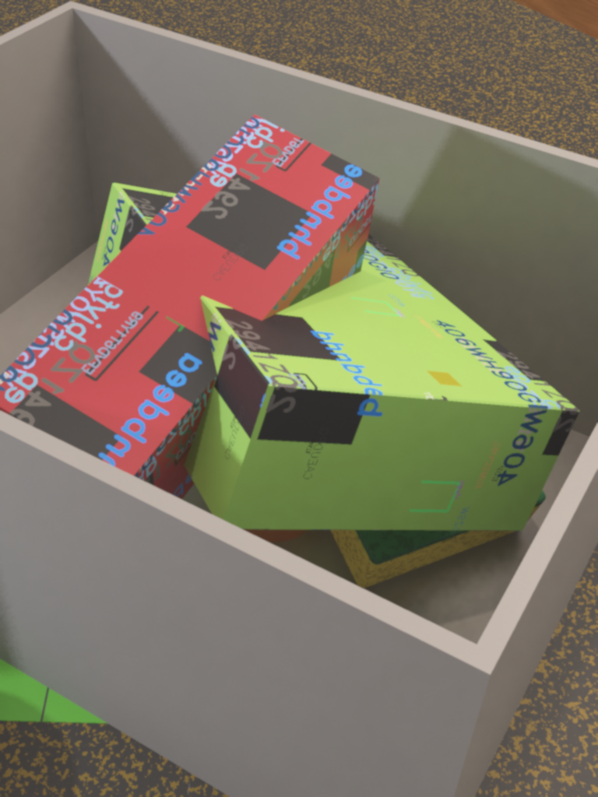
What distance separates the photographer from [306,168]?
0.465 m

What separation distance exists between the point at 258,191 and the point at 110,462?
0.481 feet

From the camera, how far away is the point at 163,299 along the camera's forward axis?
42.0cm

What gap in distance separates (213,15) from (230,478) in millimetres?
769

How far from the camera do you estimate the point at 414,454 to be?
41.4 centimetres

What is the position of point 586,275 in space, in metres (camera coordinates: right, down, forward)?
(0.152, -0.065, 0.546)

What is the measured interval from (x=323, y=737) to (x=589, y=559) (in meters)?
0.231

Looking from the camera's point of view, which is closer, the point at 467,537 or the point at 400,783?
the point at 400,783

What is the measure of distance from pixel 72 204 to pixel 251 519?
37.0 centimetres

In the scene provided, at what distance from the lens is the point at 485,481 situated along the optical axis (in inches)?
17.29

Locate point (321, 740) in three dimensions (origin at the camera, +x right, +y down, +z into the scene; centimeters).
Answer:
(0.8, 12.2, 37.1)

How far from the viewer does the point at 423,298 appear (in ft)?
1.686

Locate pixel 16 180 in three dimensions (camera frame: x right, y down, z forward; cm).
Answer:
(-17.3, -13.4, 63.6)

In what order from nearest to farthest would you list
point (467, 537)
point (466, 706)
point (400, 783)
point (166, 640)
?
point (466, 706) → point (400, 783) → point (166, 640) → point (467, 537)

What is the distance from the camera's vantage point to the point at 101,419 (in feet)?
1.276

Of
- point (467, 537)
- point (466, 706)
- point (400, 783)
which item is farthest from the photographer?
point (467, 537)

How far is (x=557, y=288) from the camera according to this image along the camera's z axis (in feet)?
1.838

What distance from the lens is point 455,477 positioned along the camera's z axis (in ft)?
1.413

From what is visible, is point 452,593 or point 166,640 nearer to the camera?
point 166,640

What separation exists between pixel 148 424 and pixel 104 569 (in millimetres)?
56

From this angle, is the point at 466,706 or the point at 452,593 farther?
the point at 452,593

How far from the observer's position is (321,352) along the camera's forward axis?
0.407 m

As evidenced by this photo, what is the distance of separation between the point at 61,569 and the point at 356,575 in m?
0.168
